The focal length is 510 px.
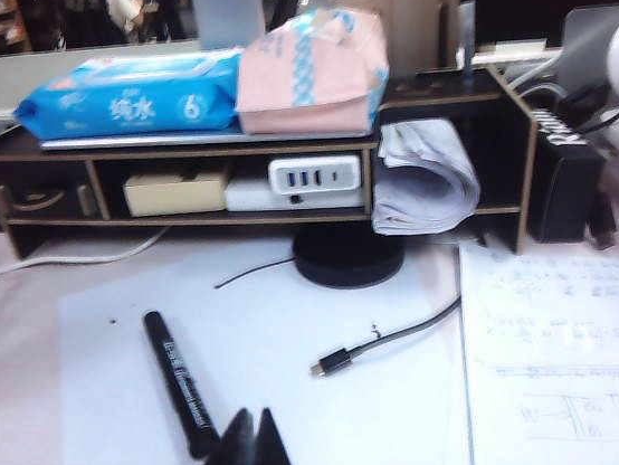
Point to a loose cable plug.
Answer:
[324, 368]

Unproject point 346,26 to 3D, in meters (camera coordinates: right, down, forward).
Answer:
(0.033, -0.184, 0.449)

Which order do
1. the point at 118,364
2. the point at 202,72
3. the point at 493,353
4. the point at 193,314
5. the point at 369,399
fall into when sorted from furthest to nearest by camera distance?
the point at 202,72, the point at 193,314, the point at 118,364, the point at 493,353, the point at 369,399

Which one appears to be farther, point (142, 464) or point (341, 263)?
point (341, 263)

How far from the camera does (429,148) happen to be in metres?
0.387

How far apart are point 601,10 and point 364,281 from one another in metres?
0.440

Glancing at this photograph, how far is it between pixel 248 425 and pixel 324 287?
0.330 m

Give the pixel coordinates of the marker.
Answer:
(181, 381)

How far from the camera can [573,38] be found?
60.1 centimetres

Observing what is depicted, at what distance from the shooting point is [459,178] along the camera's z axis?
15.09 inches

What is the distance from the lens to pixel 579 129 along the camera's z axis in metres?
0.593

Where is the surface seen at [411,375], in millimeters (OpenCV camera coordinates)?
(65, 91, 329)

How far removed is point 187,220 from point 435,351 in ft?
0.815

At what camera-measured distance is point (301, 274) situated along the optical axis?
0.440 metres

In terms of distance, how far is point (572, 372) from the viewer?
0.318 m

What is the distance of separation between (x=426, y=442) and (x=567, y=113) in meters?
0.473

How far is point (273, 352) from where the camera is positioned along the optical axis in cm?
35.9

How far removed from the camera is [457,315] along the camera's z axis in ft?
1.235

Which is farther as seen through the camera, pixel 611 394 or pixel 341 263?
pixel 341 263
